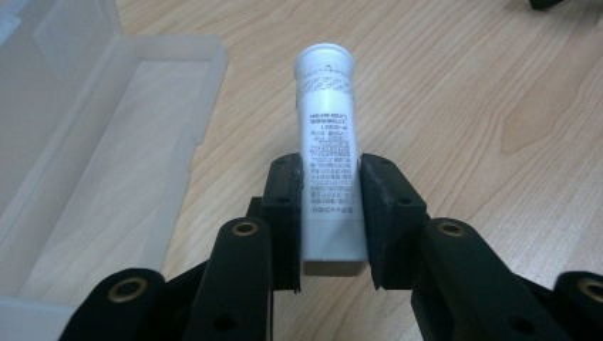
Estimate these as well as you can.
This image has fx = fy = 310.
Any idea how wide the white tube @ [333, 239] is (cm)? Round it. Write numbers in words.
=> two centimetres
